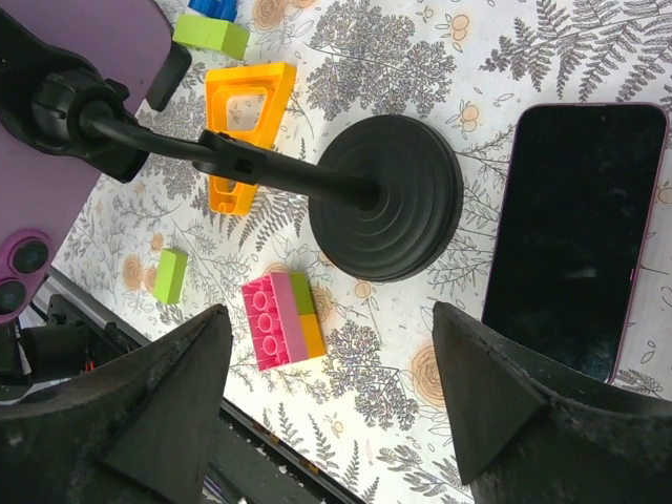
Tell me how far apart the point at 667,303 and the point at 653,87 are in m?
0.108

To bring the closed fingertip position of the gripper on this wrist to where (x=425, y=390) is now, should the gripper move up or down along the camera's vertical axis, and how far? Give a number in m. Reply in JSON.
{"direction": "down", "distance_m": 0.069}

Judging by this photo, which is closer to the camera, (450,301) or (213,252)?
(450,301)

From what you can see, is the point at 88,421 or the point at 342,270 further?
the point at 342,270

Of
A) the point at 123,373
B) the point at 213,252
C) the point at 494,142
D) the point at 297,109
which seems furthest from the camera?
the point at 213,252

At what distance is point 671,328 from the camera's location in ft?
0.717

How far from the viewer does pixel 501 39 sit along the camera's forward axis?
272 mm

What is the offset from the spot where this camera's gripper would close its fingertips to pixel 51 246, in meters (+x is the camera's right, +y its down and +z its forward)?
(-0.115, -0.022, 0.035)

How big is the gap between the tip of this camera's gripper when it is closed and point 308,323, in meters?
0.183

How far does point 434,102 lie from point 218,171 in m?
0.166

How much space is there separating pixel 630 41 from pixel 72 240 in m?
0.600

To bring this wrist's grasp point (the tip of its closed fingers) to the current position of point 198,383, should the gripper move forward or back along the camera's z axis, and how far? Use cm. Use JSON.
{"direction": "back", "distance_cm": 3.6}

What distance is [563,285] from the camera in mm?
240

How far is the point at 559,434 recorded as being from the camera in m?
0.065

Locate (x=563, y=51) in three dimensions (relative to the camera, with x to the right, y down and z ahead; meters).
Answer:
(0.126, -0.111, 0.252)

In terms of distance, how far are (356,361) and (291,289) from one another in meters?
0.069

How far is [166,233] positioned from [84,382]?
1.305 feet

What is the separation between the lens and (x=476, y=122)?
27.9 centimetres

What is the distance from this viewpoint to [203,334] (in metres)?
0.117

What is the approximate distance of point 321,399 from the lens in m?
0.338

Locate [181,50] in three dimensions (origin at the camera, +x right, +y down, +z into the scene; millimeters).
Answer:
(-153, -198, 446)

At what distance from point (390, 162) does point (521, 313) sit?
0.122 m

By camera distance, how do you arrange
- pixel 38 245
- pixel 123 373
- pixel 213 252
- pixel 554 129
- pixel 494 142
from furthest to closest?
pixel 213 252
pixel 494 142
pixel 554 129
pixel 38 245
pixel 123 373

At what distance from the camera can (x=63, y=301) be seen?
566 mm

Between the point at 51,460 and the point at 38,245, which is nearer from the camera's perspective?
the point at 51,460

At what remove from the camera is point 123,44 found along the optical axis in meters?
0.183

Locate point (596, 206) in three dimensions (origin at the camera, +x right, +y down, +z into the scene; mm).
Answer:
(133, -23, 232)
